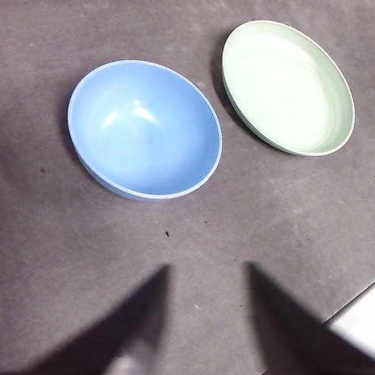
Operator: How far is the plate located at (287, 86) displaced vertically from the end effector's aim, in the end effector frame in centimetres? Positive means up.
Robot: 3.1
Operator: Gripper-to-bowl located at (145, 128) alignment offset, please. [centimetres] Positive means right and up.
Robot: [-6.6, 0.2]
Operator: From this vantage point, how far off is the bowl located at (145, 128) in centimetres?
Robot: 35.7
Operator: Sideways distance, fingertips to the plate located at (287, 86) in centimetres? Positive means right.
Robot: 10.5
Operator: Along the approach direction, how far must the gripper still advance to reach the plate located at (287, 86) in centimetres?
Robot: 39.7
